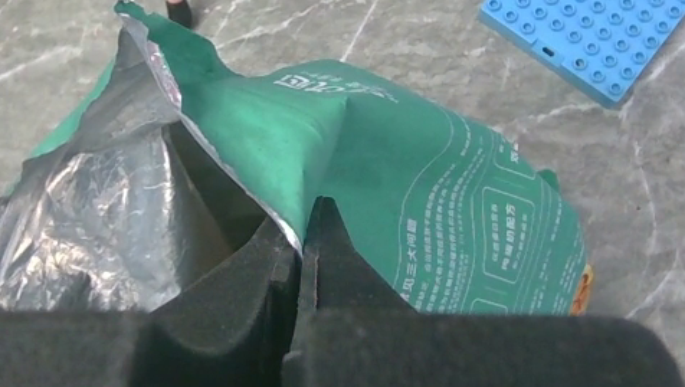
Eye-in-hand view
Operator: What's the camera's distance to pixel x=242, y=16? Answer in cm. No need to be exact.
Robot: 52
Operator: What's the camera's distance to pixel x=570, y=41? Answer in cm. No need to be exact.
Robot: 48
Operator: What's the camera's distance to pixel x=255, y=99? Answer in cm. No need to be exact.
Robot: 14
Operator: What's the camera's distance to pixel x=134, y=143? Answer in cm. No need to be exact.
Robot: 15
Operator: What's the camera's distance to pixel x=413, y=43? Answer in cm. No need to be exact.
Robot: 51
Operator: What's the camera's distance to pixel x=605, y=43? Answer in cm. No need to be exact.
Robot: 47
